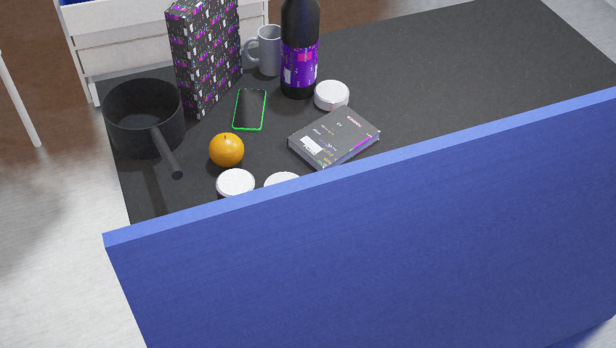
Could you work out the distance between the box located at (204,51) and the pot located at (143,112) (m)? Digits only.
0.23

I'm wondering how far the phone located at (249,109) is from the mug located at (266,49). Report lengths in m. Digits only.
0.16

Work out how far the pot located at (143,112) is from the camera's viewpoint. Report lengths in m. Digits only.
1.33

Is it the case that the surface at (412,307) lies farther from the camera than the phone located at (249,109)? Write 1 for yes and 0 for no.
0

